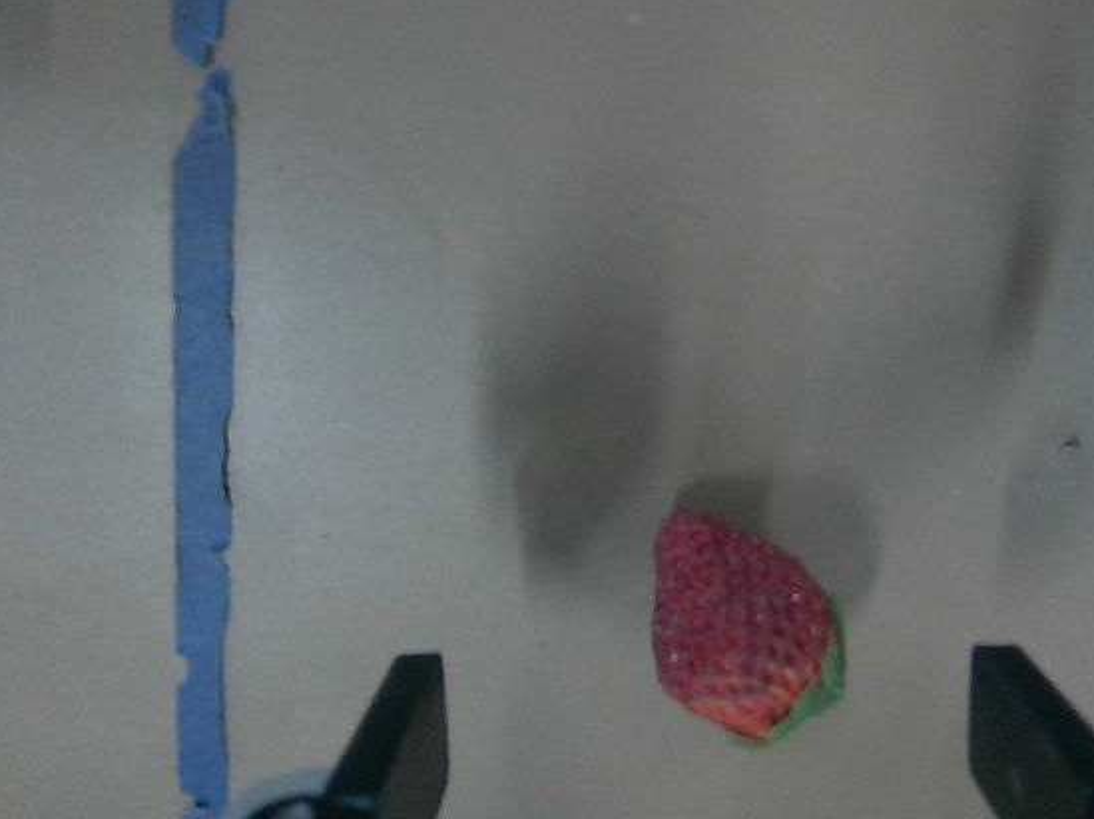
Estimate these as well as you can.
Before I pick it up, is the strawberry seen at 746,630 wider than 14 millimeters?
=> yes
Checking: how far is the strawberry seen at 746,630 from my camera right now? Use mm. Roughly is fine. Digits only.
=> 145
